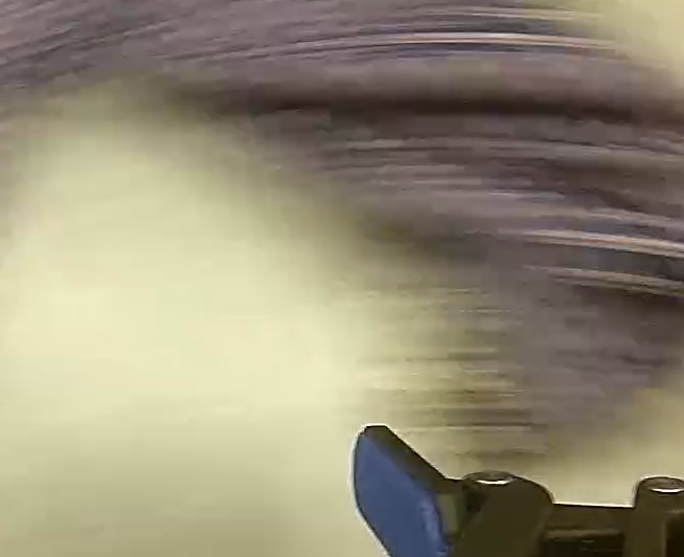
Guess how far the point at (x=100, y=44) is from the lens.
about 30.9 cm
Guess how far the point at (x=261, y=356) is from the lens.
about 24.6 cm
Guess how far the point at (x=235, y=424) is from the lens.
about 23.0 cm
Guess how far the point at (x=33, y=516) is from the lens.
about 20.0 cm
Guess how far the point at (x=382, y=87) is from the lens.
about 32.8 cm
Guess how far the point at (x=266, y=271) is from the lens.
about 26.5 cm
